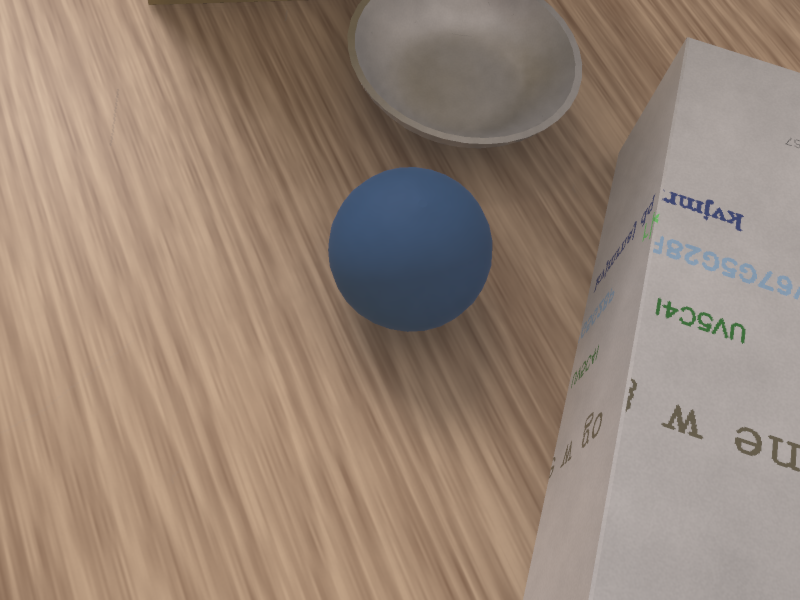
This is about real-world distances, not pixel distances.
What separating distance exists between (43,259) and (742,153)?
246 mm

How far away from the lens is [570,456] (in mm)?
252

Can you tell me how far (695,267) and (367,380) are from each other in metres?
0.116

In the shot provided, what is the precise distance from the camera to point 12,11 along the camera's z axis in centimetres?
33.8

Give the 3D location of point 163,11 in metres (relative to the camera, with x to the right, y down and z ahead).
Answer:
(-0.104, -0.127, 0.349)

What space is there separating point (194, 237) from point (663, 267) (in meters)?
0.169

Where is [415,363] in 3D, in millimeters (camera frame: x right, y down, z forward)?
(6, 23, 286)

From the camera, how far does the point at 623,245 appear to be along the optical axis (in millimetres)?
276

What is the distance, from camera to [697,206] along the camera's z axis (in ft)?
0.816

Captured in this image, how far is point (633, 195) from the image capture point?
0.941ft

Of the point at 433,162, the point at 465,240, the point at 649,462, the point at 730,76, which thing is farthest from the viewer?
the point at 433,162

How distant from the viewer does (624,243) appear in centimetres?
27.6

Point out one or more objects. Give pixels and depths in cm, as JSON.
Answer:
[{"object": "ball", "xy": [410, 249], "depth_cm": 24.6}]

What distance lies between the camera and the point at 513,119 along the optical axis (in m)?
0.339

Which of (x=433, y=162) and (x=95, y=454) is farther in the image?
(x=433, y=162)

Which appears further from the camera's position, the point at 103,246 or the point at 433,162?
the point at 433,162

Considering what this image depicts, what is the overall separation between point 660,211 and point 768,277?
0.037m

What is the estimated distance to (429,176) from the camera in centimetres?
25.9
